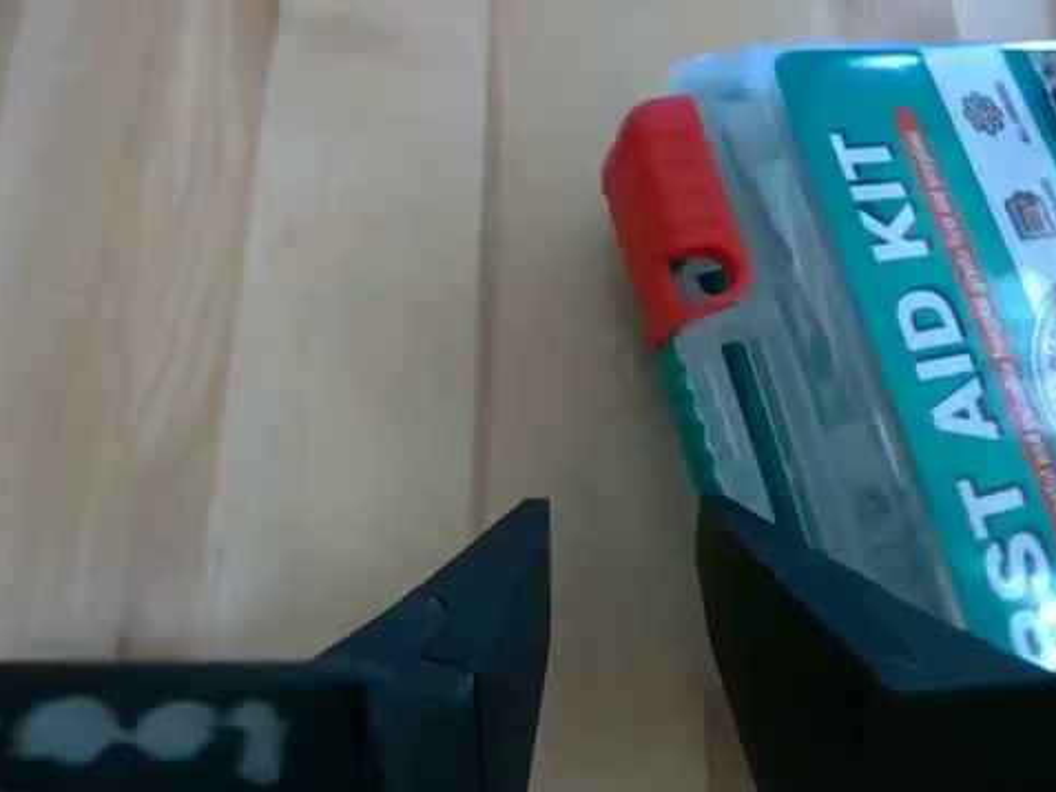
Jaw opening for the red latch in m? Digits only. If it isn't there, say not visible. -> 0.021
